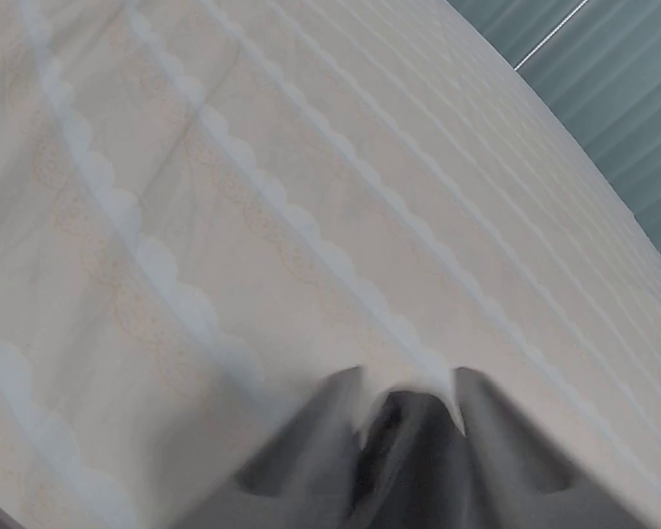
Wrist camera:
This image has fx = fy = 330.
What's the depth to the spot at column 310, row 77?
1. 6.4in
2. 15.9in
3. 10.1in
3. 10.1in
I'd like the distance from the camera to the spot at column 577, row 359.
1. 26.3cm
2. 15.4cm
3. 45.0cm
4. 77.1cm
1. 26.3cm
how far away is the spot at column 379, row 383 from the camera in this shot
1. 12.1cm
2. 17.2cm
2. 17.2cm
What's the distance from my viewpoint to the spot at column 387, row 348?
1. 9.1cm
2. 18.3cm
2. 18.3cm
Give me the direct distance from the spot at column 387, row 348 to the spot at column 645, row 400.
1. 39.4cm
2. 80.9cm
1. 39.4cm
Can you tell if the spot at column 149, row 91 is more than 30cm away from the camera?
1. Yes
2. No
2. No
